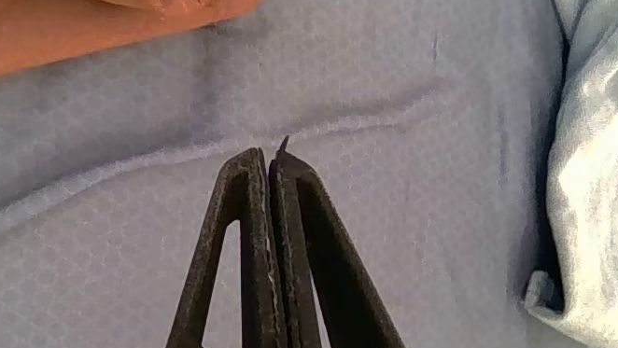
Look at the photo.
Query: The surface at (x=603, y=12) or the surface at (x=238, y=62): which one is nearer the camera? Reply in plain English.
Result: It's the surface at (x=238, y=62).
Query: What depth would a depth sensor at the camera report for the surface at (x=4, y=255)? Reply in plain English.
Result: I'd estimate 21.8 centimeters.
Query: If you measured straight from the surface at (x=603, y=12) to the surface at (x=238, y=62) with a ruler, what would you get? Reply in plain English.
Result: I get 22.8 centimeters.
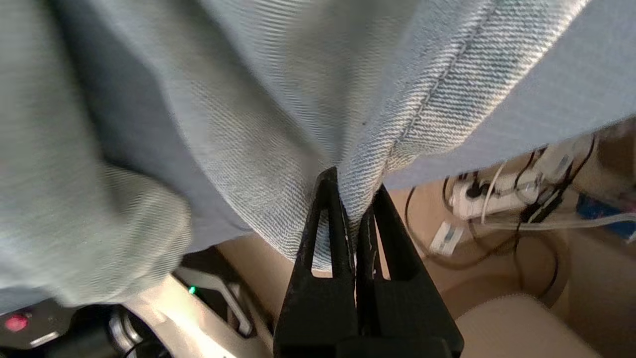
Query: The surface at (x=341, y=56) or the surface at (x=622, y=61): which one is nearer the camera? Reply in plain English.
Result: It's the surface at (x=341, y=56).
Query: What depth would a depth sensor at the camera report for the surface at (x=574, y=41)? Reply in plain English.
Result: I'd estimate 15.9 centimeters.
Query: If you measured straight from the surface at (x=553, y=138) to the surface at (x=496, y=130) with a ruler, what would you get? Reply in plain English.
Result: I get 4.9 centimeters.
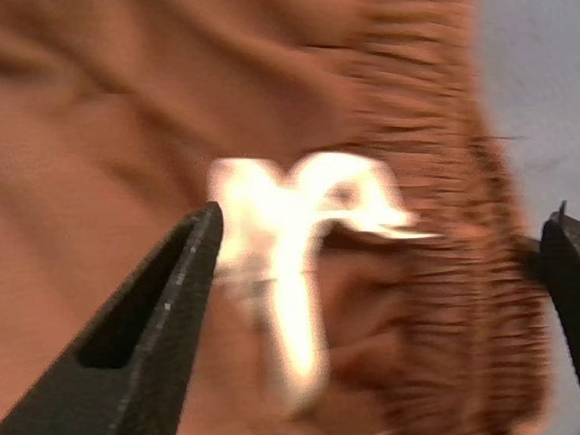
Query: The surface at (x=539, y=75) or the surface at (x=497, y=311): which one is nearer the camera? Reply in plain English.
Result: It's the surface at (x=497, y=311).
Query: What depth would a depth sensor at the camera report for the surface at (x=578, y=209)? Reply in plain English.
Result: I'd estimate 27.7 centimeters.
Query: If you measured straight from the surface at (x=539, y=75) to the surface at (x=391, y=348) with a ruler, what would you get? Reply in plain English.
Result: I get 17.9 centimeters.
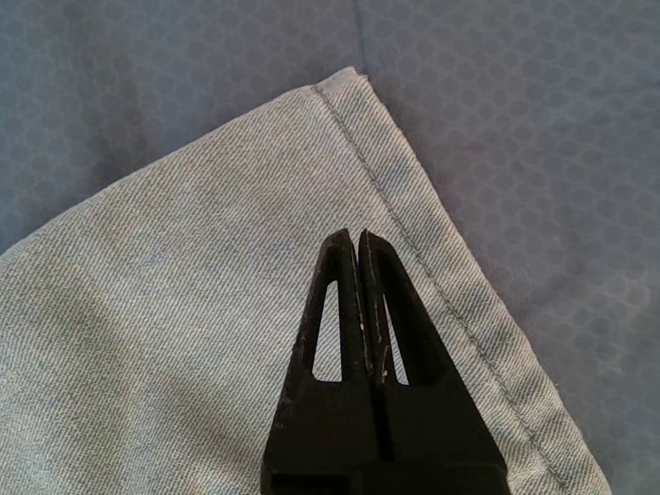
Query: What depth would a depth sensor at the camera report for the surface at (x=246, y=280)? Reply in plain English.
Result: I'd estimate 15.7 centimeters.
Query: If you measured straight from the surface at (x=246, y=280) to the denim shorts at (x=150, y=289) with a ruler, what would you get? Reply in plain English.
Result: I get 3.4 centimeters.
